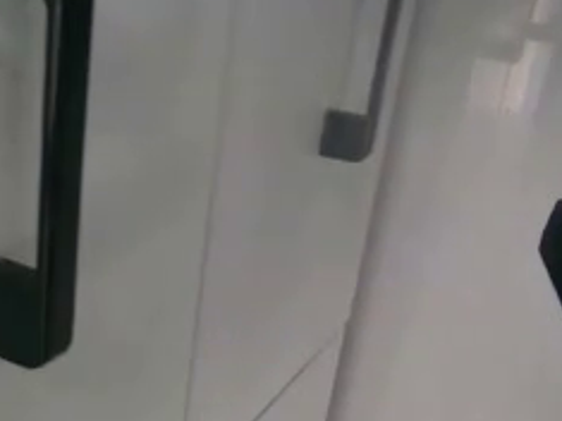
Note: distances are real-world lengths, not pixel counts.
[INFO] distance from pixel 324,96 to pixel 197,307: 11.0cm
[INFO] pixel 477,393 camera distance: 56.0cm
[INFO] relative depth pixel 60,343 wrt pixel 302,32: -12.3cm
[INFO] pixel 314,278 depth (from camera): 38.3cm
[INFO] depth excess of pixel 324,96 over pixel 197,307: 5.8cm
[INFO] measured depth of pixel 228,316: 29.7cm
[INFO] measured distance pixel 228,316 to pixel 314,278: 9.3cm
